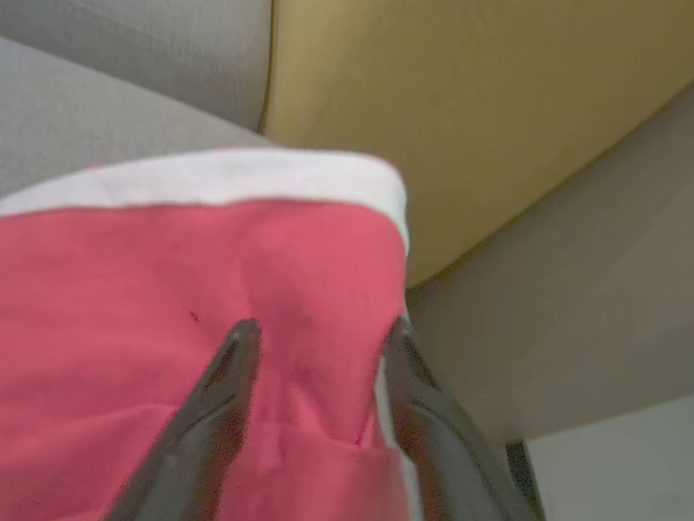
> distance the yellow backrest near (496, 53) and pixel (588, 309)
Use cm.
28.7 centimetres
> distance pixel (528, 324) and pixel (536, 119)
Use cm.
23.6 centimetres
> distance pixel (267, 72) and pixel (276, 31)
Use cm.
7.2 centimetres
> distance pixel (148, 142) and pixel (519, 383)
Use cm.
47.5 centimetres
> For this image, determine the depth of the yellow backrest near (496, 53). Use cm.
35.2 centimetres
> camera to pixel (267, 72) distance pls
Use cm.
47.4 centimetres
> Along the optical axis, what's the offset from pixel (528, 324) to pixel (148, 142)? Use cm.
-24.9 centimetres
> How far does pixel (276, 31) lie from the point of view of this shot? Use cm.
51.1 centimetres
